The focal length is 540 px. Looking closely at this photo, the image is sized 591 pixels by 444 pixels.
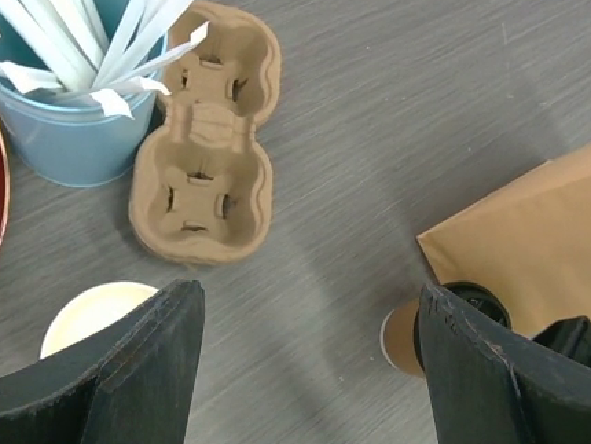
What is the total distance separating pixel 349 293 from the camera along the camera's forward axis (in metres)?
0.495

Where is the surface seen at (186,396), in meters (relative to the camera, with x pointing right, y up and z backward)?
(-0.026, -0.042, -0.132)

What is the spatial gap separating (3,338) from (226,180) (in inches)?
8.03

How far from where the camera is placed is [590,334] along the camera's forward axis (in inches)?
11.14

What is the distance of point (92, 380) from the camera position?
81 millimetres

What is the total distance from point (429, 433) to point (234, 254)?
25.5 centimetres

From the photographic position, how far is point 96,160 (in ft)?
1.264

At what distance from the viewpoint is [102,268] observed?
1.414ft

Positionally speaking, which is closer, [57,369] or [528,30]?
[57,369]

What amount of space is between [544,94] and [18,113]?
1.851ft

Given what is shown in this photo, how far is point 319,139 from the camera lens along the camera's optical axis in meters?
0.518

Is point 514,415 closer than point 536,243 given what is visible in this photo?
Yes

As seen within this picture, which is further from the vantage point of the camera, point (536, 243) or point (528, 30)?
point (528, 30)

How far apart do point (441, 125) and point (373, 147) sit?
0.090 meters

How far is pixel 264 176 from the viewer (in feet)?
1.410

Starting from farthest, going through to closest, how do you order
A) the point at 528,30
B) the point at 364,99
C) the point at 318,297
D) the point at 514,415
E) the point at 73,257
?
the point at 528,30 → the point at 364,99 → the point at 318,297 → the point at 73,257 → the point at 514,415

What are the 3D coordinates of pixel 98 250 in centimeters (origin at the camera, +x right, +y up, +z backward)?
(-15.5, -2.3, -43.3)

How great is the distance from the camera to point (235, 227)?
0.440m

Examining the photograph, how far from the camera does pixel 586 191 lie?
1.112 feet

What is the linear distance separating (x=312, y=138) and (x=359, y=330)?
0.608ft

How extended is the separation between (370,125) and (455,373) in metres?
0.450

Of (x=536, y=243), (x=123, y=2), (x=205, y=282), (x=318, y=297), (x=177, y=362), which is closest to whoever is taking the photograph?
(x=177, y=362)

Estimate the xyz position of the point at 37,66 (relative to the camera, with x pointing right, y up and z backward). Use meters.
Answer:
(-0.167, 0.101, -0.357)
